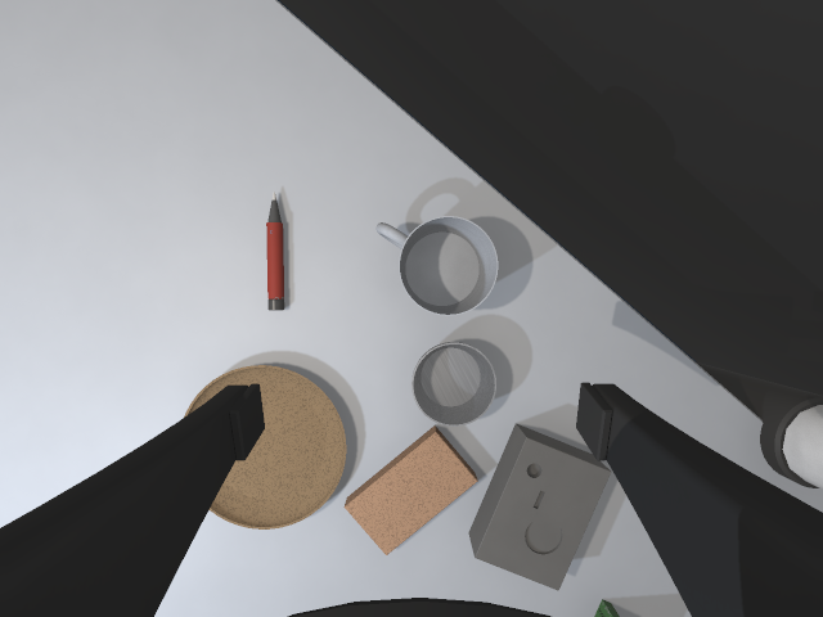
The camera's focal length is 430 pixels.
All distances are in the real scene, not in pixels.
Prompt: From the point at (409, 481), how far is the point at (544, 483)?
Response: 125 mm

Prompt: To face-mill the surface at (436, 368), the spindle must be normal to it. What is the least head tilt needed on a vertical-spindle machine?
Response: 0°

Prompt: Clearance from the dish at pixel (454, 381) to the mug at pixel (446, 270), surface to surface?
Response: 28 mm

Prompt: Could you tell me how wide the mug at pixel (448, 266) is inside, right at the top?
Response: 80 mm

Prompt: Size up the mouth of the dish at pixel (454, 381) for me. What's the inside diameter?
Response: 74 mm

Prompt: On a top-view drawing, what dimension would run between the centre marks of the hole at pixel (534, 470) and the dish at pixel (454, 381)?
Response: 106 mm

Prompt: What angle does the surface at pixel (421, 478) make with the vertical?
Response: 90°

